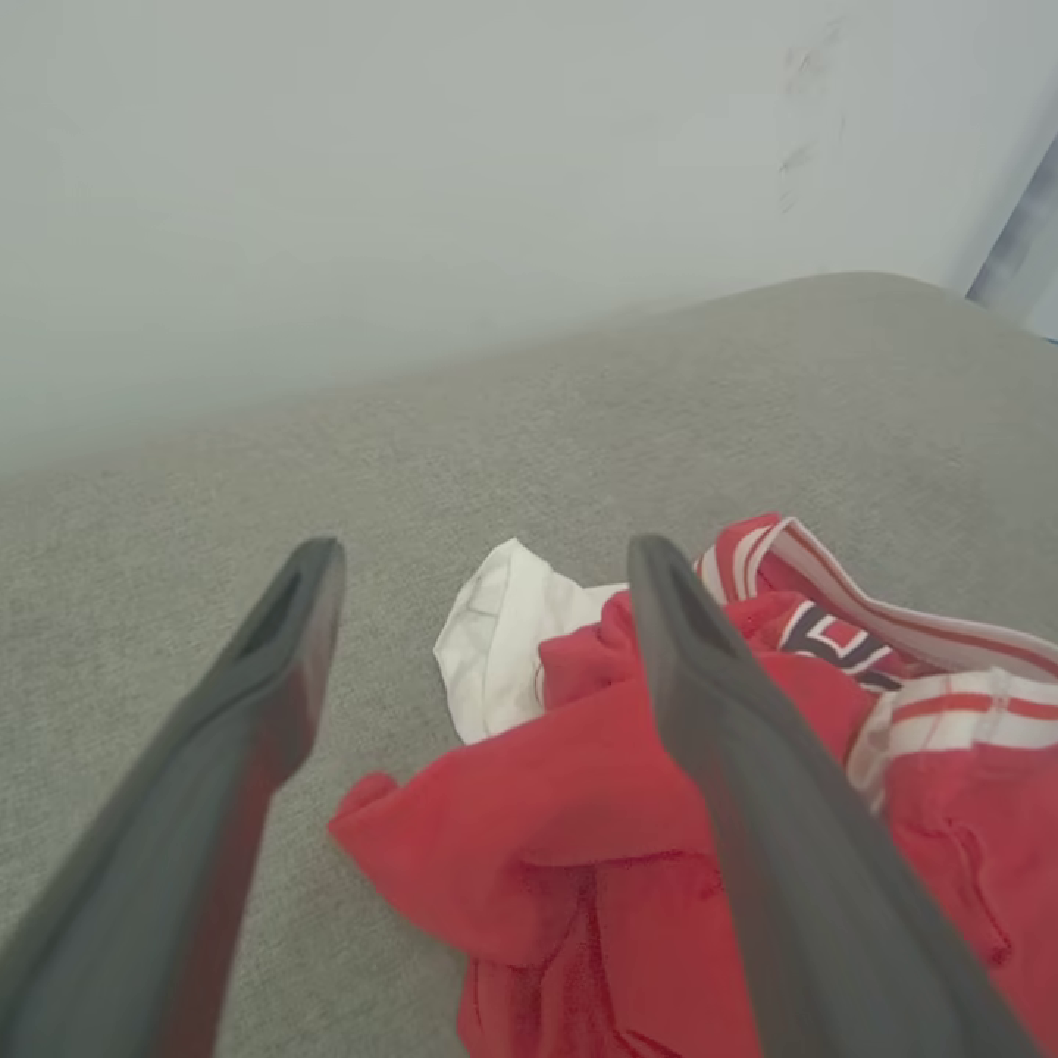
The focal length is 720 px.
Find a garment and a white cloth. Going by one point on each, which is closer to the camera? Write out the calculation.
Garment: at (534, 850), depth ≈ 16.7 cm
White cloth: at (520, 604), depth ≈ 26.5 cm
Compare the depths: 16.7 < 26.5
Closer to the camera: garment
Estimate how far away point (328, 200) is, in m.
0.500
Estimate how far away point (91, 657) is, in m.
0.255
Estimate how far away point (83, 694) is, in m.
0.244
